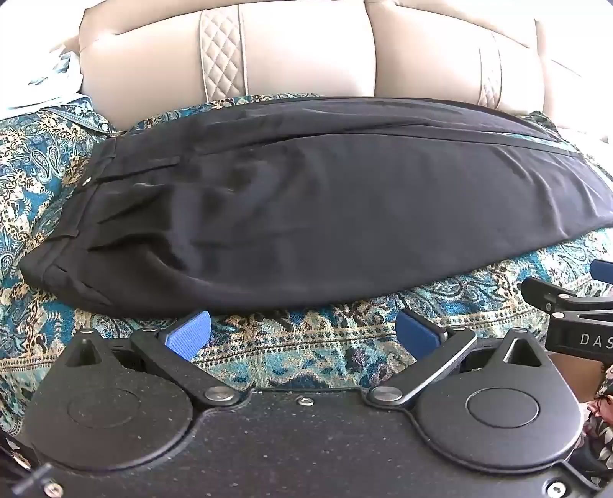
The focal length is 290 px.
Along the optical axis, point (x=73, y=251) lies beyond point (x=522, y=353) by fourteen centimetres.
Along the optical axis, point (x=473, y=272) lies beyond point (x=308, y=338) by three centimetres.
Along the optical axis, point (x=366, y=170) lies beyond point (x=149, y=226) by five centimetres.
